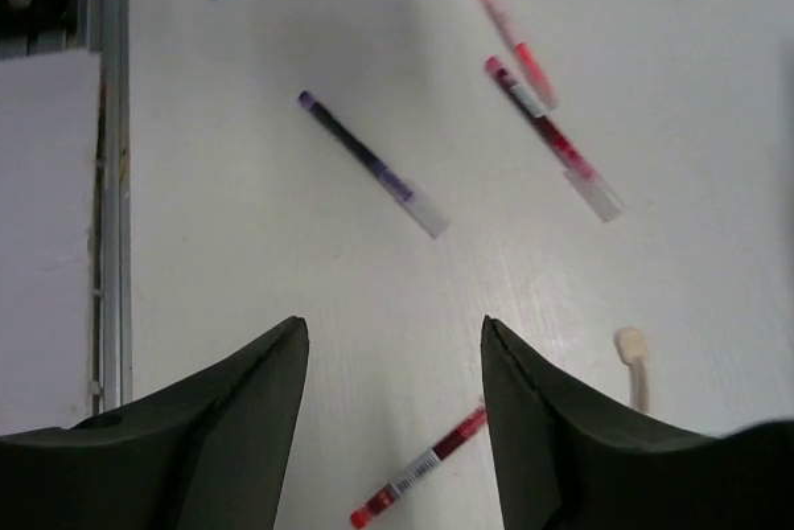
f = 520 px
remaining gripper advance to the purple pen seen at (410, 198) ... 17.0 cm
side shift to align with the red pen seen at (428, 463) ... right by 1.4 cm
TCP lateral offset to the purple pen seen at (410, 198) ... right by 0.2 cm
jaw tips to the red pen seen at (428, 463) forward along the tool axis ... 1.9 cm
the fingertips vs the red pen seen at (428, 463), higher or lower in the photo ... higher
